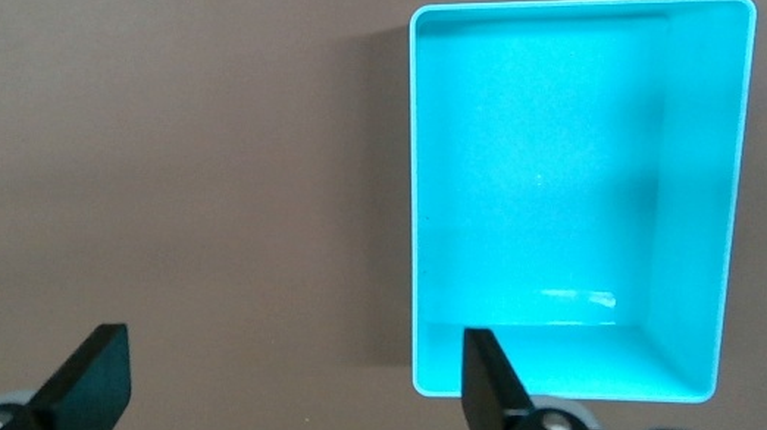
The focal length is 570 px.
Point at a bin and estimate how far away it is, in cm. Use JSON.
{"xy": [711, 191], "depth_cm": 43.7}
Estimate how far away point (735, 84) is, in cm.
40.5
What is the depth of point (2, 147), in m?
0.57
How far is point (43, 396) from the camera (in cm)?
11.5
